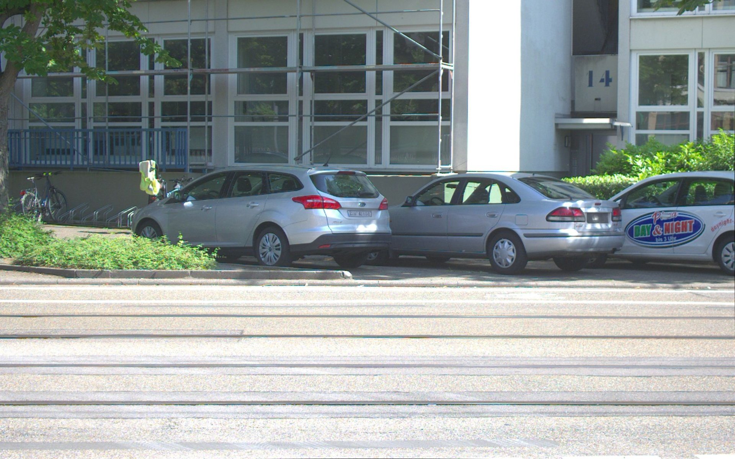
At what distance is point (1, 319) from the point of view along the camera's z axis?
12.4 metres

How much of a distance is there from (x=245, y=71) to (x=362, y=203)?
401 inches

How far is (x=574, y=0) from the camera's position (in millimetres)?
32397

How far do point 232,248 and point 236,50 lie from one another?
458 inches

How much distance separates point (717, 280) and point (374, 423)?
430 inches

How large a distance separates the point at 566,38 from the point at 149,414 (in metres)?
25.3

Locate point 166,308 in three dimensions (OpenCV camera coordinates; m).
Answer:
(-2.06, 0.86, 13.59)

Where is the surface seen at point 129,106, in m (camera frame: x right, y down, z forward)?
(-6.13, -3.06, 34.23)

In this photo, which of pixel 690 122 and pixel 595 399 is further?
pixel 690 122

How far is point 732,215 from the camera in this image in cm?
1833

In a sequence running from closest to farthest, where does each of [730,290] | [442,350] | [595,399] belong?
[595,399]
[442,350]
[730,290]

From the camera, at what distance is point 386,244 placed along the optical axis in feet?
59.8

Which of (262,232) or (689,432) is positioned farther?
(262,232)

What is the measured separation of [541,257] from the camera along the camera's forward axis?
18.0 meters

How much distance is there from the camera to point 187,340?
36.3 feet

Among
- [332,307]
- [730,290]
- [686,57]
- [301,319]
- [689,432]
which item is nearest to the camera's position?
[689,432]

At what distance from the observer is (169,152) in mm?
29214

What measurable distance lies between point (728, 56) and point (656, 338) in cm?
2123

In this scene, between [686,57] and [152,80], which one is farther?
[686,57]

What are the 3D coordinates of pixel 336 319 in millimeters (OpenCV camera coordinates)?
(-273, 902, 12523)

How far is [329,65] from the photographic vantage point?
3229 centimetres

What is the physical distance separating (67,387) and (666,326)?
6.01 metres

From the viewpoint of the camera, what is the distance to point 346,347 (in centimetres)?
1070
